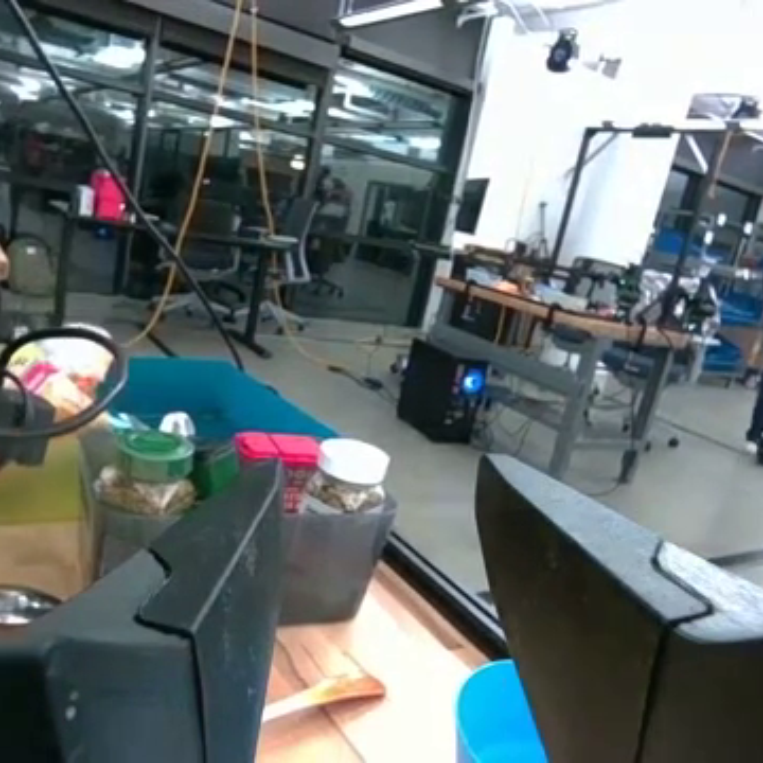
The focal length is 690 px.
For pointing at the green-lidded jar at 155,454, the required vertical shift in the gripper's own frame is down.
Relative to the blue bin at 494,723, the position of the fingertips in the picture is higher.
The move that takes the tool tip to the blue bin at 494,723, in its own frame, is 7.2 cm right, 23.0 cm down and 16.5 cm forward.
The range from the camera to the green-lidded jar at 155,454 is 38.3 cm.
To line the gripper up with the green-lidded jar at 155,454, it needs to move 10.8 cm left.
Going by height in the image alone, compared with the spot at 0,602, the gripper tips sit higher.
